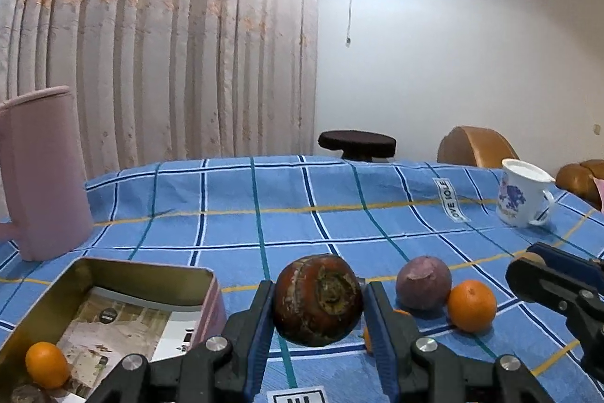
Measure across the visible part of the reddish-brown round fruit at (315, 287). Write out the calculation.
Actual size ≈ 3.7 cm
Opposite edges: (313, 254), (321, 346)
Size in the image = √((321 − 313)² + (346 − 254)²) = 92 px
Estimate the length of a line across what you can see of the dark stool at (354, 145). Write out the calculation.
Actual size ≈ 59.7 cm
Opposite edges: (317, 140), (395, 151)
Size in the image = √((395 − 317)² + (151 − 140)²) = 79 px
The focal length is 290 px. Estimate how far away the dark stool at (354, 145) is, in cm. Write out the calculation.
Distance from the camera = focal length × actual size ÷ size in the image = 290 × 59.7 ÷ 79 = 219.2 cm
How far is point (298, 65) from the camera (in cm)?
210.3
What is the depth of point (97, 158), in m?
0.809
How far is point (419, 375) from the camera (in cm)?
6.8
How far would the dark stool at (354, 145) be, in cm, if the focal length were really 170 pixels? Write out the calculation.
Distance from the camera = focal length × actual size ÷ size in the image = 170 × 59.7 ÷ 79 = 128.5 cm
